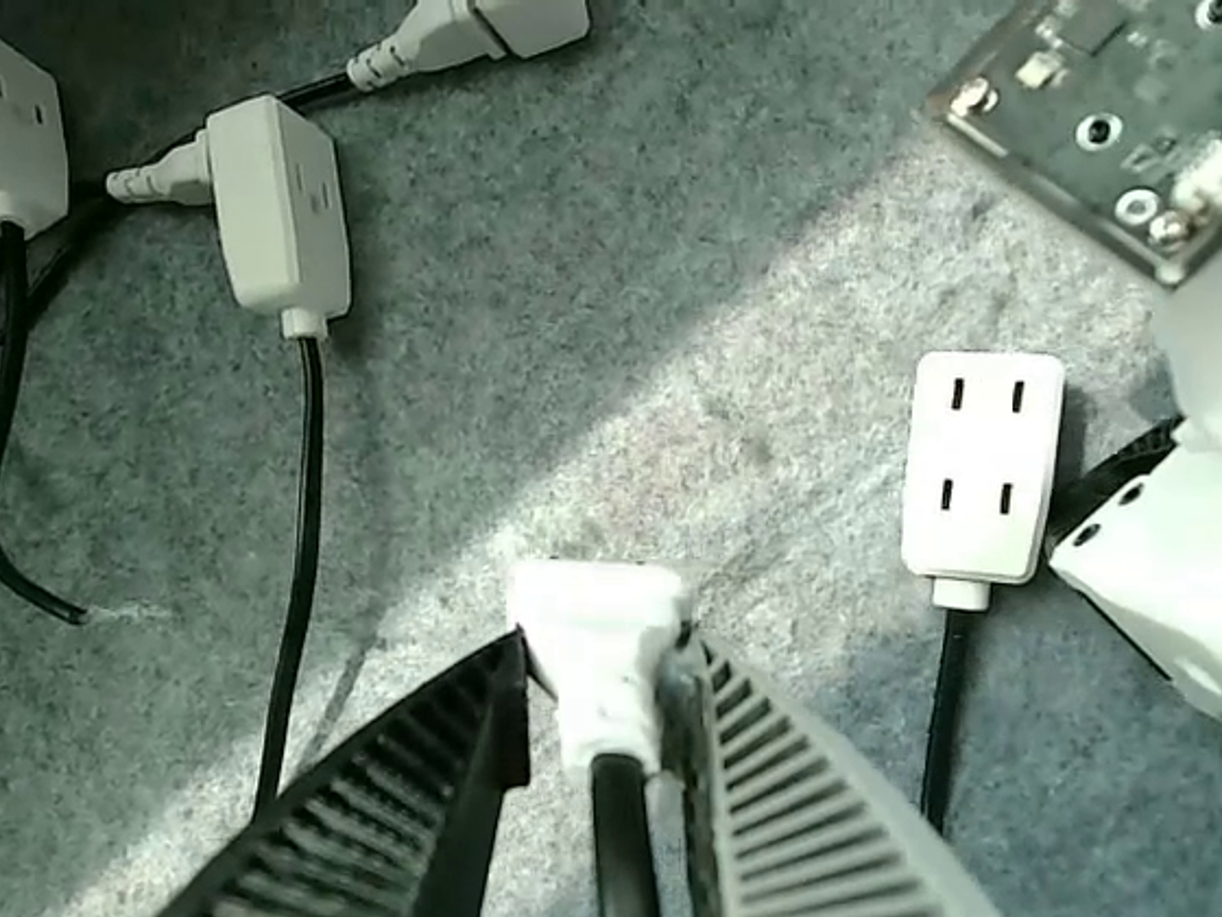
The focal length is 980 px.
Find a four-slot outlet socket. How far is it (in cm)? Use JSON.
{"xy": [980, 470], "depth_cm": 22.2}
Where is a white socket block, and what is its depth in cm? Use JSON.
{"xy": [284, 208], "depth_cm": 23.2}
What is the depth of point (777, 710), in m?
0.110
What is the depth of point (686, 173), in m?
0.244
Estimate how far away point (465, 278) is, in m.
0.254
